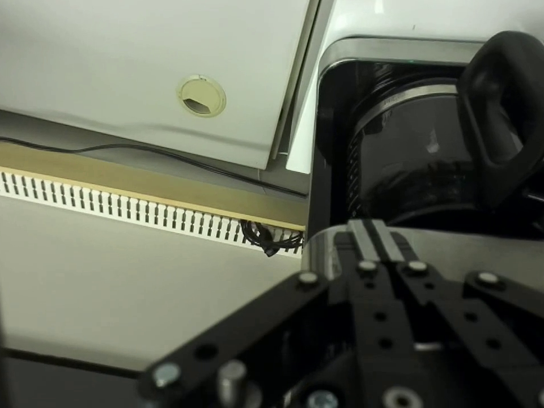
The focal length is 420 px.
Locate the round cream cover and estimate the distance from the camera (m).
column 203, row 91, 0.623 m
